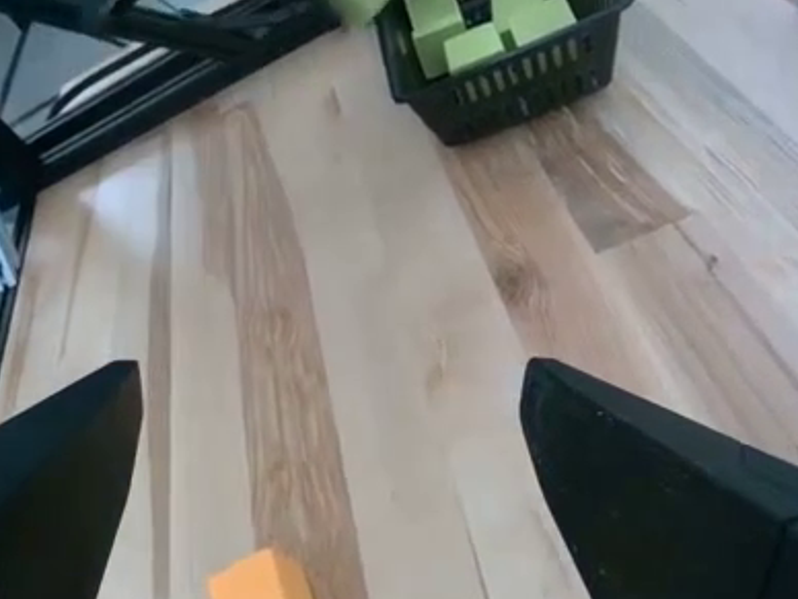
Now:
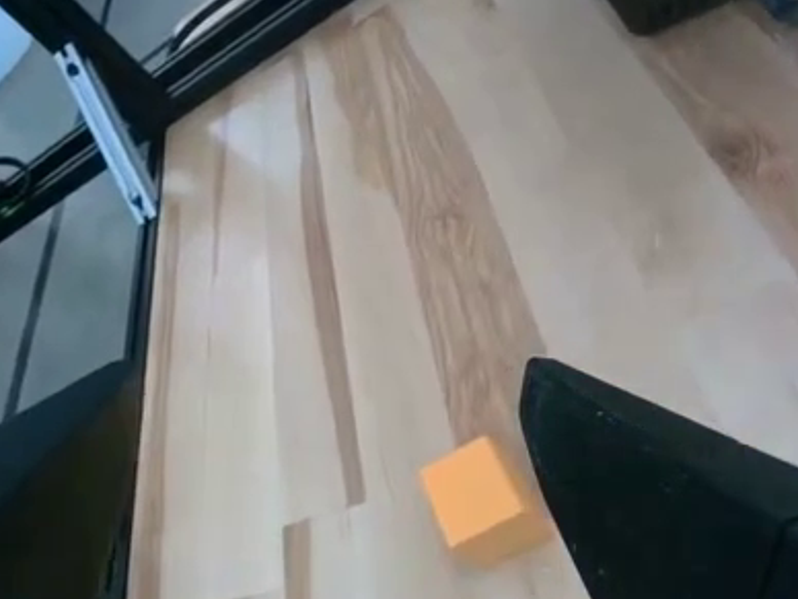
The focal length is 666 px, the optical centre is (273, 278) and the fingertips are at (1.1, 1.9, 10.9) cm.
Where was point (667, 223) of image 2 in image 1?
[453, 343]
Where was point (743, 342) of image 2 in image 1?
[499, 465]
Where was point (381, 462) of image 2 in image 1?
[187, 561]
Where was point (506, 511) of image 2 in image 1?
out of view
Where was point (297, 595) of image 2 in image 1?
out of view
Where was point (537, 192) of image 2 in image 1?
[354, 300]
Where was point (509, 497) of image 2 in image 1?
out of view
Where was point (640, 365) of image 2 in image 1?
[416, 479]
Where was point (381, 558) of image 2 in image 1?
out of view
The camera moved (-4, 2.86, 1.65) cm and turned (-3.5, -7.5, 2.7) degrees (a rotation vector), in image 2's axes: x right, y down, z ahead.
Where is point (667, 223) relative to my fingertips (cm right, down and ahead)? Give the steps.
In image 1: (453, 343)
Lens distortion: small
Corrected for the turn = (453, 343) rotated by (3.5, 7.5, -2.7) degrees = (552, 293)
Shift in x = 552 − 667 = -115 px
Pixels from centre = 552 − 273 = 279 px
Depth = (focal length × move right − pixels from centre × move ahead) ÷ shift = (666 × (-4) − 279 × 1.65) ÷ (-115) = (-2664 − 460.35) ÷ (-115) = -3124.35 ÷ (-115) = 27.2 cm
Right of the camera ≈ 16.3 cm
Down from the camera ≈ -2.3 cm
Offset = (right, down, depth) − fingertips = (16.3, -2.3, 27.2) − (1.1, 1.9, 10.9) = (15.2, -4.2, 16.3) cm
Between the fingers? no
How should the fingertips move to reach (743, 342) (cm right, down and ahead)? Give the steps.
In image 1: (499, 465)
Lens distortion: small
Corrected for the turn = (499, 465) rotated by (3.5, 7.5, -2.7) degrees = (605, 418)
Shift in x = 605 − 743 = -138 px
Pixels from centre = 605 − 273 = 332 px
Depth = (focal length × move right − pixels from centre × move ahead) ÷ shift = (666 × (-4) − 332 × 1.65) ÷ (-138) = (-2664 − 547.8) ÷ (-138) = -3211.8 ÷ (-138) = 23.3 cm
Right of the camera ≈ 16.7 cm
Down from the camera ≈ 2.3 cm
Offset = (right, down, depth) − fingertips = (16.7, 2.3, 23.3) − (1.1, 1.9, 10.9) = (15.6, 0.4, 12.4) cm
Between the fingers? no
